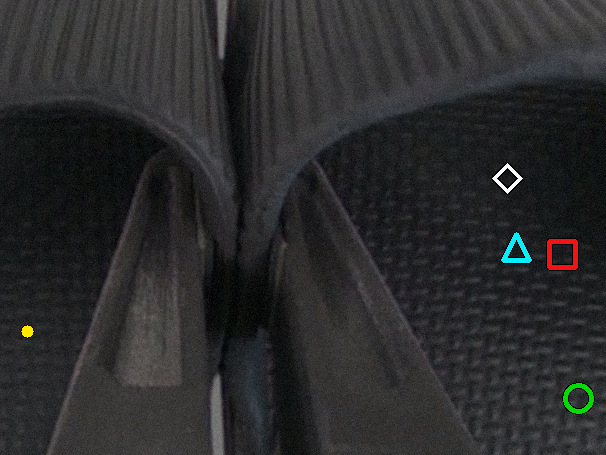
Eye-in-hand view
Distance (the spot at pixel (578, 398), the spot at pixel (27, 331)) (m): 0.104
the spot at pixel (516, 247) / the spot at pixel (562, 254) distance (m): 0.009
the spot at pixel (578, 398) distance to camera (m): 0.147
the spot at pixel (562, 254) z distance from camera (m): 0.158
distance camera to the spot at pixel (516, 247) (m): 0.157
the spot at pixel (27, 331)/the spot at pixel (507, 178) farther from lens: spot at pixel (507, 178)
